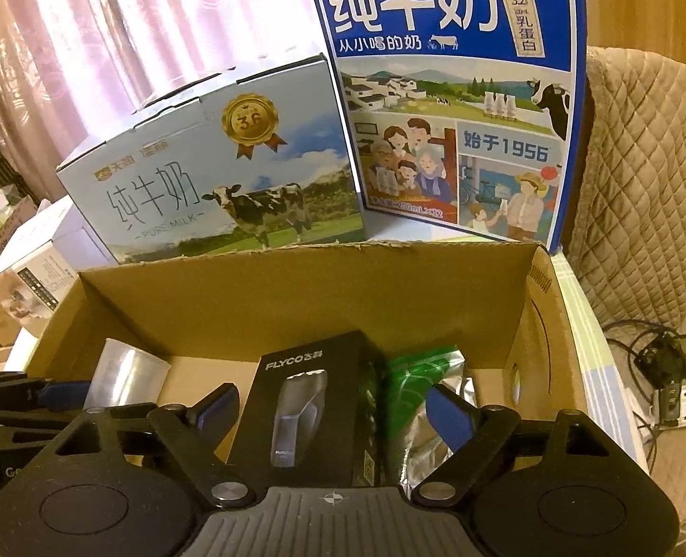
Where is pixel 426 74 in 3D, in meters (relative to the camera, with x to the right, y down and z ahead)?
(0.070, -0.171, 0.255)

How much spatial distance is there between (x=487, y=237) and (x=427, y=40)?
0.663 ft

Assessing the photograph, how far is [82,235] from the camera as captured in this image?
36.4 centimetres

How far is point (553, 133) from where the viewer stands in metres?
0.229

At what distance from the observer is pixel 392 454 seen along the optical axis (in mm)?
185

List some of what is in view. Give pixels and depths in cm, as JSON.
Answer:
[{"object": "black shaver box", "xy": [308, 403], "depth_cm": 19.0}]

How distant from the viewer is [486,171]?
29.2cm

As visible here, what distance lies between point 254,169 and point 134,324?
0.576ft

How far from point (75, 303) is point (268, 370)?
17.2cm

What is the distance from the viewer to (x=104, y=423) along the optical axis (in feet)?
0.225

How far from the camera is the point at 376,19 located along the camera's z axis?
236 millimetres

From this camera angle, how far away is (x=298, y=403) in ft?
0.635

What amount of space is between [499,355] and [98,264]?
0.475m

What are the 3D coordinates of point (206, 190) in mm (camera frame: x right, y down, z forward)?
(-123, -82, 300)

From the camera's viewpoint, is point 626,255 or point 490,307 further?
point 626,255

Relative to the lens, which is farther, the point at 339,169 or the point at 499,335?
the point at 339,169

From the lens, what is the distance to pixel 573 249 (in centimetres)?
40.2

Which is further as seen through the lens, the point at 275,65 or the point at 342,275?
the point at 275,65
